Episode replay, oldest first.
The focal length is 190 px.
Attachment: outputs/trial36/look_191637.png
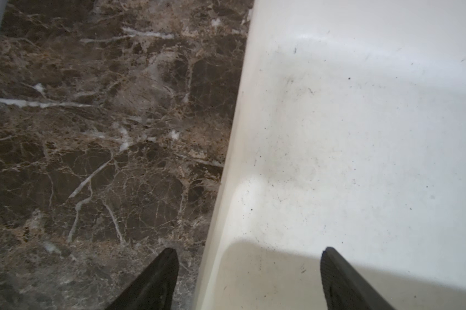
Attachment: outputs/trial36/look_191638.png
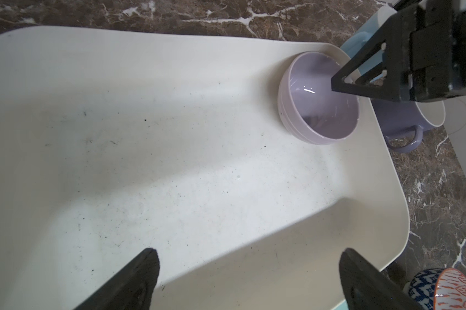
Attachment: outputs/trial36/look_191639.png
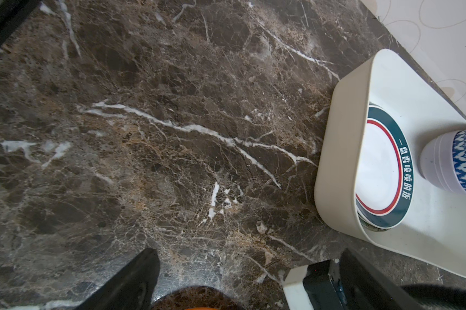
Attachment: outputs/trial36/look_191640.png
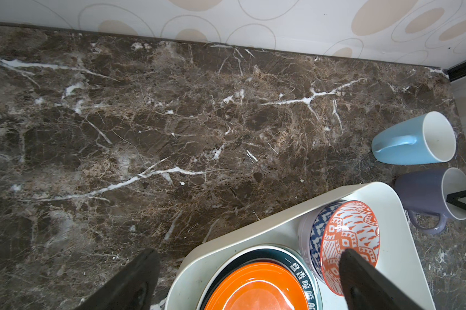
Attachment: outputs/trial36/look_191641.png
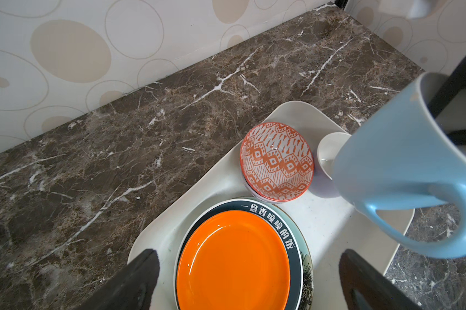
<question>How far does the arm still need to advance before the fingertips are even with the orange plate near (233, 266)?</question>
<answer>approximately 10.5 cm</answer>
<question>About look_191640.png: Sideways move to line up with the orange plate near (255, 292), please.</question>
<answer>1.1 cm right</answer>
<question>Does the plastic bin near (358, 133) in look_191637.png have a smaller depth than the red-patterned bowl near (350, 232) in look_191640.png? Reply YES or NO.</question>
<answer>YES</answer>
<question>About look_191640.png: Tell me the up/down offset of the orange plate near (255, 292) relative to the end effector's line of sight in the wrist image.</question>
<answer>17.3 cm down</answer>
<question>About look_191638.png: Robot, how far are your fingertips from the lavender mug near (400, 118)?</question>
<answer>approximately 33.9 cm</answer>
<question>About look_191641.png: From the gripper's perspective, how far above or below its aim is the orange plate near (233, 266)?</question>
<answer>15.9 cm down</answer>
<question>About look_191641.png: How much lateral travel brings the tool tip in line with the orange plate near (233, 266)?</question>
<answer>2.0 cm left</answer>
